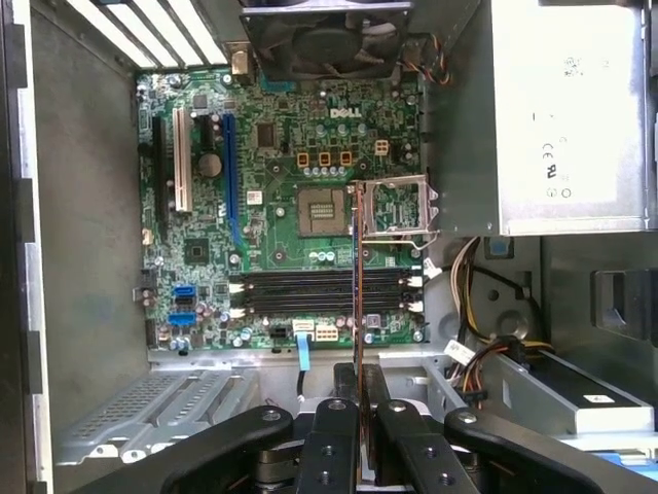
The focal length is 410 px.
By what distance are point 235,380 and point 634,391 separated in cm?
27.7

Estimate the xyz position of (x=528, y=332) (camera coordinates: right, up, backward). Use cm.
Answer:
(17.8, -7.3, -36.0)

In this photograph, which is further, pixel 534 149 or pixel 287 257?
pixel 287 257

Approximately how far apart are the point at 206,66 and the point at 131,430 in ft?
0.945

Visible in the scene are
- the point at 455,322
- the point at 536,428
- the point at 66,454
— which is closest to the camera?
the point at 66,454

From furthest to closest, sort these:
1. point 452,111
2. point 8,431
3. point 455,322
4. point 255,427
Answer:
point 455,322
point 452,111
point 8,431
point 255,427

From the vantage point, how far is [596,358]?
0.883 feet

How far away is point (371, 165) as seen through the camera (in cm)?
34.9

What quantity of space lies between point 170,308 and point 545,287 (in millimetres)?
332

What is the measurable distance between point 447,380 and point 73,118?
335 millimetres

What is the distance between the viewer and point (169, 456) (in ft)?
0.296

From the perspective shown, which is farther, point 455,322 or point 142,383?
point 455,322

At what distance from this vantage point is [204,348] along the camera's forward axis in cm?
35.7

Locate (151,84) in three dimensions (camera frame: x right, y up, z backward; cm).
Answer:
(-15.5, 14.5, -35.1)

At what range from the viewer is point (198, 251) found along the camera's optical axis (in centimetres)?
35.3

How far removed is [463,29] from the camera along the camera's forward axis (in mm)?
249

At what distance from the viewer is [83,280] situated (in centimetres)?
27.7

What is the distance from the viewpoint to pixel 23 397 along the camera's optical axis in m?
0.201

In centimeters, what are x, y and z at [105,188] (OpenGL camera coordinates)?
(-17.0, 4.7, -30.6)

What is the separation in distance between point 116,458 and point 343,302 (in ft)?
0.643

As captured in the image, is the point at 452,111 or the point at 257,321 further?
the point at 257,321

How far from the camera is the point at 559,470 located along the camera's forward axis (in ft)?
0.276

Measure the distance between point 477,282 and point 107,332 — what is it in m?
0.306
